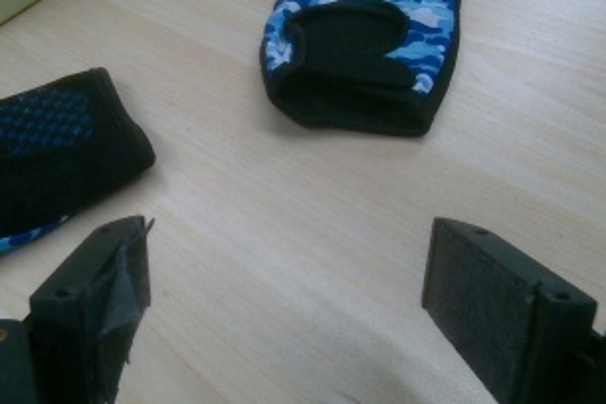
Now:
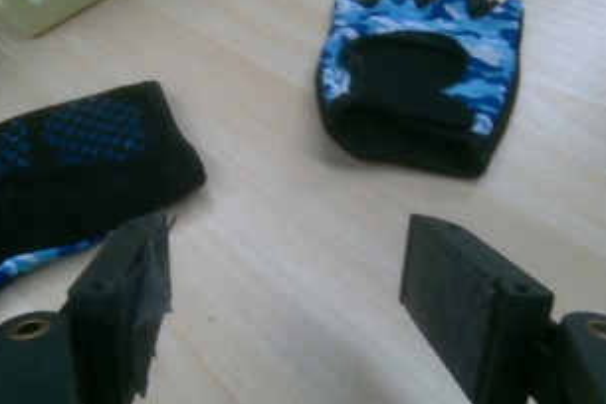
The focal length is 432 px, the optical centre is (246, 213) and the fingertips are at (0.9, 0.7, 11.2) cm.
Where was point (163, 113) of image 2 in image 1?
[111, 98]
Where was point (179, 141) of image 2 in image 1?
[127, 124]
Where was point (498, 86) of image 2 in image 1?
[437, 46]
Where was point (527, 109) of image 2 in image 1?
[467, 67]
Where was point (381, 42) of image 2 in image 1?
[322, 12]
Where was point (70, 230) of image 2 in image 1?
[20, 218]
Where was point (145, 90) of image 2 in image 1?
[92, 77]
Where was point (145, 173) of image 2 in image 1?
[94, 157]
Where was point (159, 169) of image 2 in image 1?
[107, 152]
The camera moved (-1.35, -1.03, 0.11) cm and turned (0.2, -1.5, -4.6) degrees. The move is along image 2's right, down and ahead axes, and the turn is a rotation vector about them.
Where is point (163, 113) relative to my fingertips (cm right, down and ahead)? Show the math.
In image 1: (111, 98)
Lens distortion: small
Corrected for the turn = (111, 98) rotated by (-0.2, 1.5, 4.6) degrees = (133, 91)
Shift in x = 133 − 163 = -30 px
Pixels from centre = 133 − 246 = -113 px
Depth = (focal length × move right − pixels from centre × move ahead) ÷ shift = (432 × (-1.35) − (-113) × 0.11) ÷ (-30) = (-583.2 − (-12.43)) ÷ (-30) = -570.77 ÷ (-30) = 19.0 cm
Right of the camera = (x − centre x) × depth ÷ focal length = (163 − 246) × 19.0 ÷ 432 = -3.7 cm
Down from the camera = (y − centre y) × depth ÷ focal length = (113 − 213) × 19.0 ÷ 432 = -4.4 cm
Offset = (right, down, depth) − fingertips = (-3.7, -4.4, 19.0) − (0.9, 0.7, 11.2) = (-4.6, -5.1, 7.8) cm
Is that point where the fingertips would close? no
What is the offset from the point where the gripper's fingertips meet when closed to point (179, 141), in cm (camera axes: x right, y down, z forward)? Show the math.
In image 1: (127, 124)
Lens distortion: small
Corrected for the turn = (127, 124) rotated by (-0.2, 1.5, 4.6) degrees = (147, 117)
Shift in x = 147 − 179 = -32 px
Pixels from centre = 147 − 246 = -99 px
Depth = (focal length × move right − pixels from centre × move ahead) ÷ shift = (432 × (-1.35) − (-99) × 0.11) ÷ (-32) = (-583.2 − (-10.89)) ÷ (-32) = -572.31 ÷ (-32) = 17.9 cm
Right of the camera = (x − centre x) × depth ÷ focal length = (179 − 246) × 17.9 ÷ 432 = -2.8 cm
Down from the camera = (y − centre y) × depth ÷ focal length = (141 − 213) × 17.9 ÷ 432 = -3.0 cm
Offset = (right, down, depth) − fingertips = (-2.8, -3.0, 17.9) − (0.9, 0.7, 11.2) = (-3.7, -3.7, 6.7) cm
Is that point where the fingertips would close? no
